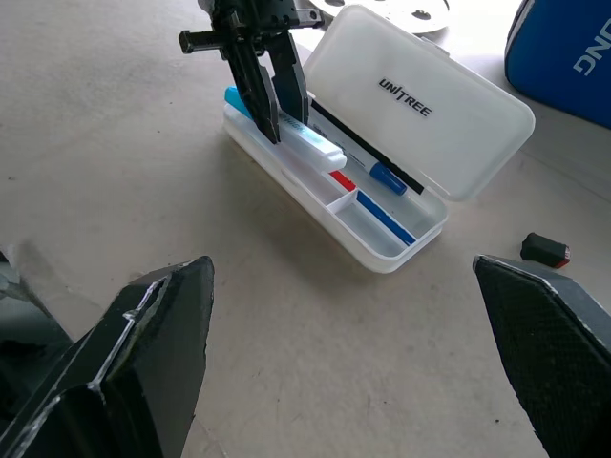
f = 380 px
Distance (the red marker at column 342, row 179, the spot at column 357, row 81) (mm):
100
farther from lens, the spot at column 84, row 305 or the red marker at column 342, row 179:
red marker at column 342, row 179
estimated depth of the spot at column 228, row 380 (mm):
209
